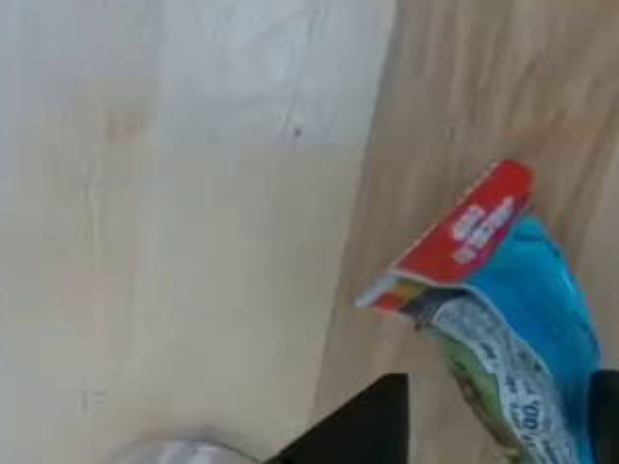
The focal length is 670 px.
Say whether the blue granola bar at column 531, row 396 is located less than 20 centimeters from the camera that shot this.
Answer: Yep.
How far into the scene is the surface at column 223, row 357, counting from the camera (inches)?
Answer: 6.0 inches.
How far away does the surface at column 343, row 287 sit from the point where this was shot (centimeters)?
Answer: Approximately 14.1 centimeters.
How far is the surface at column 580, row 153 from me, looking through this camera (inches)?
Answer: It's roughly 4.8 inches from the lens.
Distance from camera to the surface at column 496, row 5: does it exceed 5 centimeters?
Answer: Yep.
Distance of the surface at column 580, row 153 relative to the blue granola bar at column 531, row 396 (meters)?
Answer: Close to 0.048 meters.
